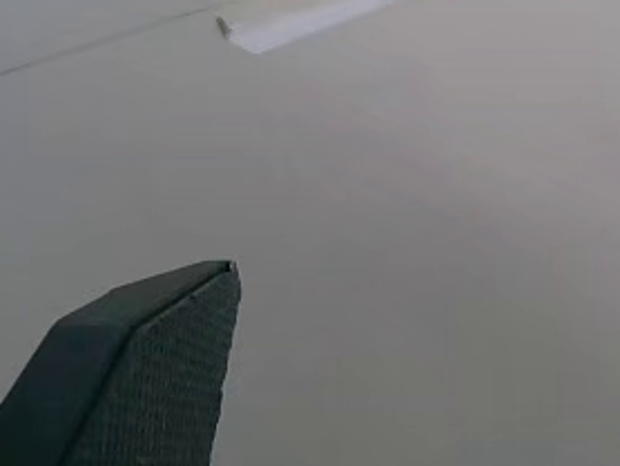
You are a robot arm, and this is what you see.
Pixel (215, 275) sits 10.0 cm from the camera.
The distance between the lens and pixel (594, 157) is 21.5 cm.
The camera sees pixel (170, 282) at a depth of 9.6 cm.
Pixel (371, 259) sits 18.8 cm from the camera.
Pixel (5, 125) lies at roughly 23.4 cm from the camera.
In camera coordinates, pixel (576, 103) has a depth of 23.5 cm.
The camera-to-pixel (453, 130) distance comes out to 22.6 cm.
